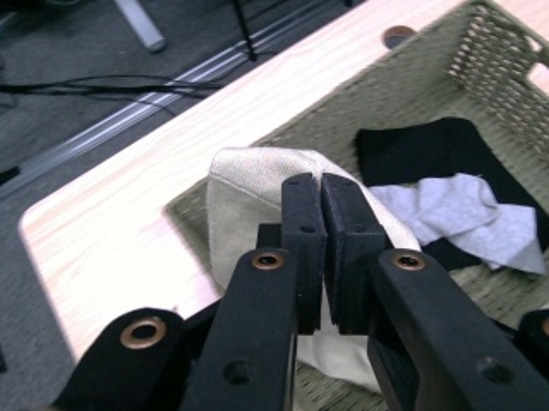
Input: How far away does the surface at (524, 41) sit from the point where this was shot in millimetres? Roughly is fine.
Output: 355 mm
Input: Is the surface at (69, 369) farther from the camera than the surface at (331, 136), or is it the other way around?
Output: The surface at (69, 369)
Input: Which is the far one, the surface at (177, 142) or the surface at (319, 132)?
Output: The surface at (177, 142)
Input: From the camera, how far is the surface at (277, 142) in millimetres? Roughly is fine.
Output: 348 mm
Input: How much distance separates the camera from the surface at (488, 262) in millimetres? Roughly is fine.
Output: 367 mm
